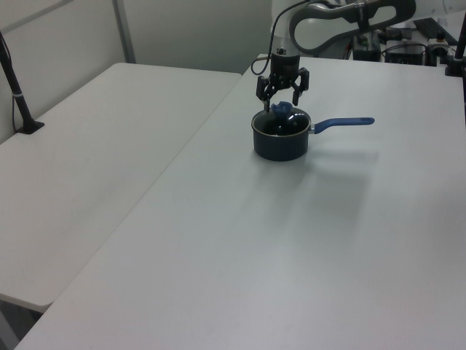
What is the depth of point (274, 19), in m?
1.07
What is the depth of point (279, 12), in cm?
104.1
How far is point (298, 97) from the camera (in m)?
1.24
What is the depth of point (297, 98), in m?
1.24
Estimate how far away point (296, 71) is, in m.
1.15
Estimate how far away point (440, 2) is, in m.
0.87
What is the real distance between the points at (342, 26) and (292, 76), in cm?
27.0
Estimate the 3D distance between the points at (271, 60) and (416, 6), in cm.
37.7
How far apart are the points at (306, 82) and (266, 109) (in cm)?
12.9
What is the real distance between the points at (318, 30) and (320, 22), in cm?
1.6
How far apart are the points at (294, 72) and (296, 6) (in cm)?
17.5
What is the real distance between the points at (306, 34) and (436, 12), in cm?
26.0
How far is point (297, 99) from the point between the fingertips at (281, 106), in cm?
4.8
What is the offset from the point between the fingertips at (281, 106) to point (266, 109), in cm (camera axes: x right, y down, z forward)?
-4.3, 1.0, -2.4
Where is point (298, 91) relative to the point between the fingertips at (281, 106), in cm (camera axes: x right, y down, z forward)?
4.3, -3.8, -2.7
